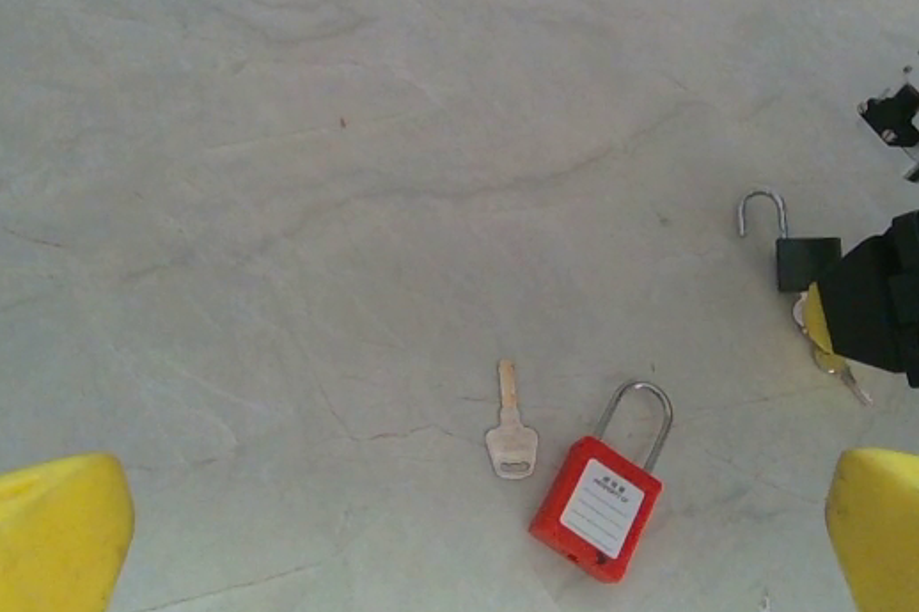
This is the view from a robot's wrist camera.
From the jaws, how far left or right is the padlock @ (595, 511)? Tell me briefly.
About 0.05m right, I think.
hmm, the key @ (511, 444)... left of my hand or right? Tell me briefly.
My answer: right.
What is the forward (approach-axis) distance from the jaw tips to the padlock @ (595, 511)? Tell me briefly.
0.14m ahead.
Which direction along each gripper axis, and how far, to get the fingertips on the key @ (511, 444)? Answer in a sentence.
You'd move 0.02m right, 0.15m down and 0.17m forward.
